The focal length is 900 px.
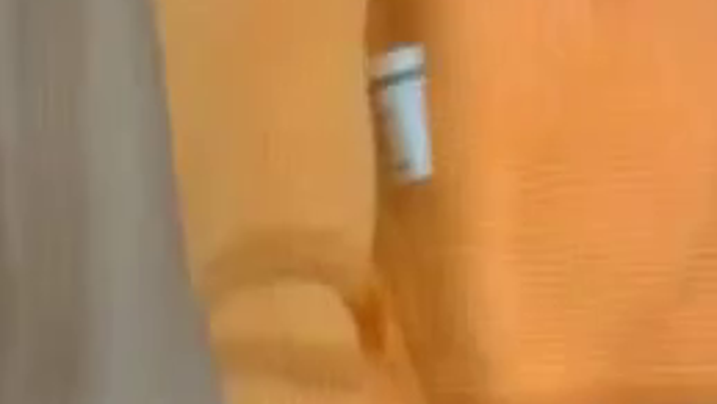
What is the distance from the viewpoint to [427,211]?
0.496 feet

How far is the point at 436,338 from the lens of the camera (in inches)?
5.88

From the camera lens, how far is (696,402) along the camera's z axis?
0.156 meters

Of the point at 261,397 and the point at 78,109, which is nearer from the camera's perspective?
the point at 261,397

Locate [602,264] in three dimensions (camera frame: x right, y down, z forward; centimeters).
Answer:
(3.9, 1.1, 15.5)

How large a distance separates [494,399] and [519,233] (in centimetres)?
2.7

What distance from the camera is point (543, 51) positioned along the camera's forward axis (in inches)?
6.25

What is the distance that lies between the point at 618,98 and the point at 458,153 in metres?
0.030

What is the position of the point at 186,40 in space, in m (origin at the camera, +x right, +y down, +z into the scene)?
(-0.028, -0.026, 0.146)

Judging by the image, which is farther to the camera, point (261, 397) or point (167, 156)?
point (167, 156)

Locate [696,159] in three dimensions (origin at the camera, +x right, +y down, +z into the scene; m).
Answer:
(0.055, -0.006, 0.162)

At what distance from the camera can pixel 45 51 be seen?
0.167 metres

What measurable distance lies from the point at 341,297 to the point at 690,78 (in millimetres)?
71

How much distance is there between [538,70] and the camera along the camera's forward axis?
0.518 ft

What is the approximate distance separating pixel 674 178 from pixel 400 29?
0.052 meters

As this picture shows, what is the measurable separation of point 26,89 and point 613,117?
104 millimetres

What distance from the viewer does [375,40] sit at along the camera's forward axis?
0.502 ft

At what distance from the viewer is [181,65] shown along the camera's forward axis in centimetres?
14.5

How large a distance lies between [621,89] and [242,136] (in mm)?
65

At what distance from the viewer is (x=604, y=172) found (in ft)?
0.519
